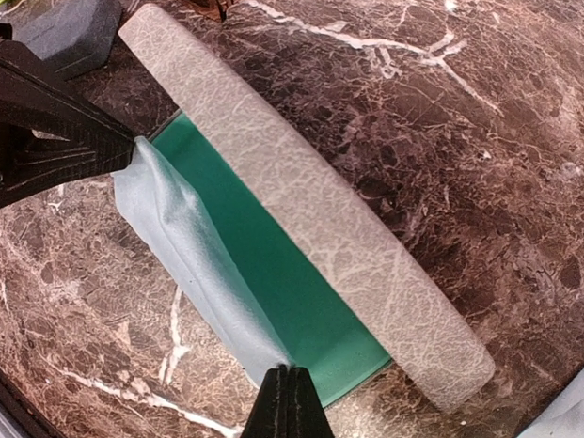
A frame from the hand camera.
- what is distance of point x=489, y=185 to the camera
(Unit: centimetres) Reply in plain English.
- Roughly 13.8 cm.
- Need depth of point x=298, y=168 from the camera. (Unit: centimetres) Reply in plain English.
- Approximately 7.0 cm.
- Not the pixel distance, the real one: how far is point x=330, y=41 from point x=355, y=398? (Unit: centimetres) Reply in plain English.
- Around 19.0 cm.
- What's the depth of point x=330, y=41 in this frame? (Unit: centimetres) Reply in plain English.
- Looks like 16.3 cm.
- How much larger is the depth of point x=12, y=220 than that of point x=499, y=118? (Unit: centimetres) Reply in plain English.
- Point x=12, y=220 is 6.4 cm farther back.
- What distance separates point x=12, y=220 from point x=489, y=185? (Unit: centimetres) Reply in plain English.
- My estimate is 34.3 cm.
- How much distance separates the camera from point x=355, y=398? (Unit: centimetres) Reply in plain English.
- It's roughly 14.0 cm from the lens.
